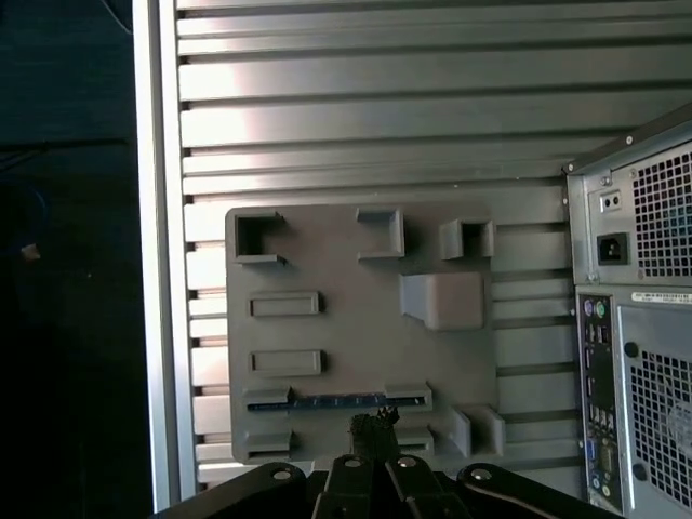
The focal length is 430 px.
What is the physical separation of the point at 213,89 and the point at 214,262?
0.146m

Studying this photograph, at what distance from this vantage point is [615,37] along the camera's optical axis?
1.204 ft

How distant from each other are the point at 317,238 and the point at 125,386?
104.5 cm

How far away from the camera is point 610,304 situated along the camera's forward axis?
306 millimetres

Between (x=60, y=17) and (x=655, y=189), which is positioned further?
(x=60, y=17)

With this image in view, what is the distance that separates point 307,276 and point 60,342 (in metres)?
1.121

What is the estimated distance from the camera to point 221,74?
0.360 metres

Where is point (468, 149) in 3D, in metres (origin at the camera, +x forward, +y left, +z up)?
(0.362, -0.105, 0.098)

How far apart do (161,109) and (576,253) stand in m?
0.367

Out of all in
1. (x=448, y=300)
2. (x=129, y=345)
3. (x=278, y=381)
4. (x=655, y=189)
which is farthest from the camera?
(x=129, y=345)

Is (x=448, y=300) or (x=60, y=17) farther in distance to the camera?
(x=60, y=17)

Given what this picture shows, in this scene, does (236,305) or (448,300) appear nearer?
(448,300)

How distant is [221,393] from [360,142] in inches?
9.40

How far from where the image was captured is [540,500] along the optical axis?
0.099 metres

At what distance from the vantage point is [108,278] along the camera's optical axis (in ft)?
3.819

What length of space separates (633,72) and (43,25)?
4.855ft

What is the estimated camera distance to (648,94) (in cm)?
36.7

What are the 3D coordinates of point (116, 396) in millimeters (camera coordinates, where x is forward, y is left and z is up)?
(1151, 618, -355)

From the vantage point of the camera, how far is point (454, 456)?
0.350 meters

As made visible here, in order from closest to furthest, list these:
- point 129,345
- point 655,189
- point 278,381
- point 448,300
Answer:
1. point 448,300
2. point 655,189
3. point 278,381
4. point 129,345

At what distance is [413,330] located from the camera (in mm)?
349

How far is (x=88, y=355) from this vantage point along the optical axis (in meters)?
1.156

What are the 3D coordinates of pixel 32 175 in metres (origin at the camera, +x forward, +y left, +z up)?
(1.180, 0.868, 0.250)
